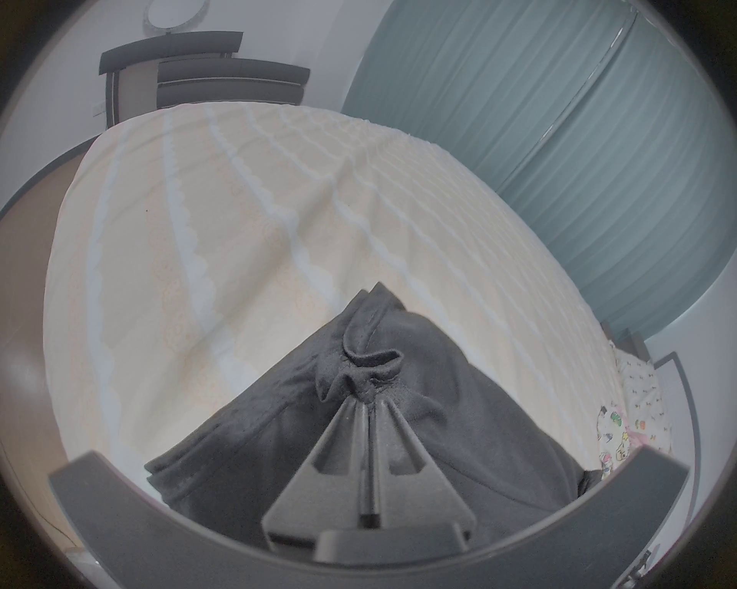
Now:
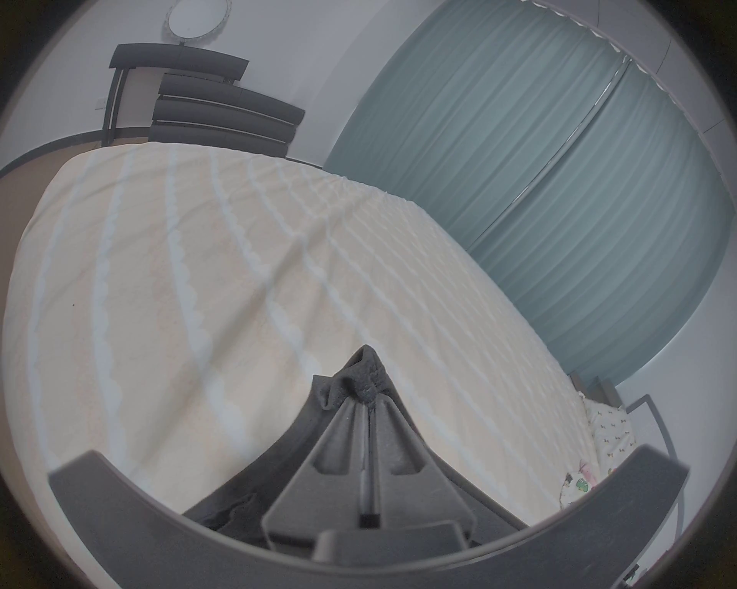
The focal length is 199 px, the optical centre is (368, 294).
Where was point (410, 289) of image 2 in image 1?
[448, 209]
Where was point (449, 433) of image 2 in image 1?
[501, 322]
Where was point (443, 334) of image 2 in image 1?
[484, 246]
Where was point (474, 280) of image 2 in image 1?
[505, 215]
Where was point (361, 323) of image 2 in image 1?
[412, 224]
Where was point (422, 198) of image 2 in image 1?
[445, 142]
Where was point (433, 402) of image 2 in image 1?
[483, 294]
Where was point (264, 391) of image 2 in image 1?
[344, 260]
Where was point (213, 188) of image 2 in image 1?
[256, 132]
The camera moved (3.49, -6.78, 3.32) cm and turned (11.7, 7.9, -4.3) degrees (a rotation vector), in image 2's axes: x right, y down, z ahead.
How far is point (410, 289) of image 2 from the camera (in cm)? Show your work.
Same point in image 1: (448, 209)
Lens distortion: too large to triangulate
Estimated depth ≈ 35.1 cm
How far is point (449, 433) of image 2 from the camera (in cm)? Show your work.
Same point in image 1: (501, 322)
Lens distortion: too large to triangulate
Estimated depth ≈ 18.9 cm
